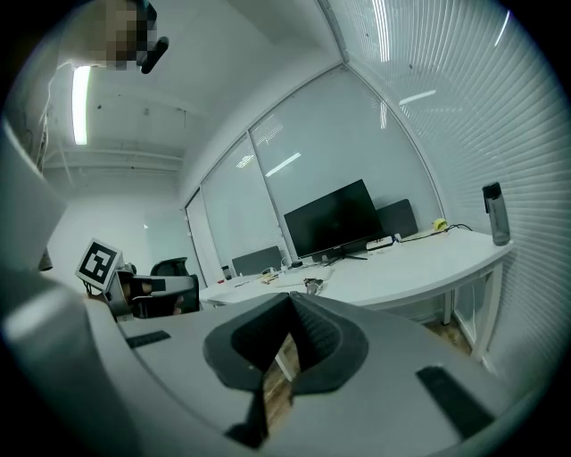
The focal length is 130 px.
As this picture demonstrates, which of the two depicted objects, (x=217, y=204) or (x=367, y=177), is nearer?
(x=367, y=177)

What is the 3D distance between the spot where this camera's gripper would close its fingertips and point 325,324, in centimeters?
4.9

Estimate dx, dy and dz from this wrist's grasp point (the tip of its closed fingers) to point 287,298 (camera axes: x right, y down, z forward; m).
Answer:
(0.006, 0.003, -0.008)

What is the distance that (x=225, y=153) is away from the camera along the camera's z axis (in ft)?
5.174

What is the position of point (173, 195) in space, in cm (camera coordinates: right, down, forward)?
(-253.9, -68.7, 241.4)

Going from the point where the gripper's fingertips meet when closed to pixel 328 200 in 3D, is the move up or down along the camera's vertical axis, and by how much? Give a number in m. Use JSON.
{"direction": "up", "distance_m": 0.232}

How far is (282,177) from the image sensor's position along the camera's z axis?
1218 millimetres

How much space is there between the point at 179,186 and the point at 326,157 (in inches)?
125.65

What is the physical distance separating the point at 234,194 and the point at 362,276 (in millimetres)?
1565

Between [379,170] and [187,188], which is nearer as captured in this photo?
[379,170]

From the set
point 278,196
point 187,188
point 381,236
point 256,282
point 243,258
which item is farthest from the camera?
point 187,188

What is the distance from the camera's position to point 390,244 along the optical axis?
0.681 m

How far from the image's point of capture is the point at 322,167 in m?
1.021

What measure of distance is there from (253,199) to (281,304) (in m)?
1.408

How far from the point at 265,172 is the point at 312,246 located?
0.885 m

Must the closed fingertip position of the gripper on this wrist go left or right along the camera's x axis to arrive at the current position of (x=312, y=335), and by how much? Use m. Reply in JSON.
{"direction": "right", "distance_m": 0.023}

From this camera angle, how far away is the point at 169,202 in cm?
232.0

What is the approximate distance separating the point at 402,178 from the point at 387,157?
180 mm

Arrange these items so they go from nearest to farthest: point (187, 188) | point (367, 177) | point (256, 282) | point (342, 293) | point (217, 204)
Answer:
point (342, 293) → point (367, 177) → point (256, 282) → point (217, 204) → point (187, 188)

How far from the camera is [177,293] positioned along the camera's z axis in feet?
0.521

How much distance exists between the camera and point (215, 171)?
177.3 cm

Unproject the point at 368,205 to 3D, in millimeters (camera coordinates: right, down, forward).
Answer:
(492, -131, 754)

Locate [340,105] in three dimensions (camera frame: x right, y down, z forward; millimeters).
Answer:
(434, -1020, 869)

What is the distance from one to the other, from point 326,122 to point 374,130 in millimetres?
392

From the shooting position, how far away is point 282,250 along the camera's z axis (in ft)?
4.185

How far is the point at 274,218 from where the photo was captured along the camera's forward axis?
1.288 metres

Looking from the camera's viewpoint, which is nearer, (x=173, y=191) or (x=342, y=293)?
(x=342, y=293)
